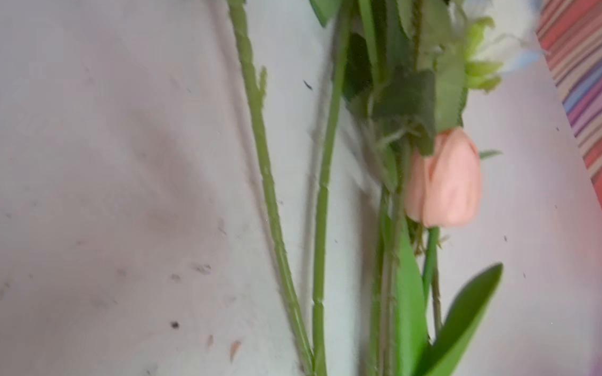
As seen in the photo, which lies farther from the camera: point [594, 250] or point [17, 250]?
a: point [594, 250] b: point [17, 250]
a
Answer this for the image: point [167, 39] closer to the camera than point [400, 307]?
a: No b: Yes
b
What distance separates point [87, 287] from the camera?
a: 19.3 cm b: 10.7 cm
b
Which object has the greater depth, point [101, 337] or point [389, 163]?
a: point [389, 163] b: point [101, 337]
a
How much distance lies between point [87, 287] and point [389, 163], point to point?
a: 2.8 cm b: 13.6 cm c: 29.7 cm d: 6.2 cm
b
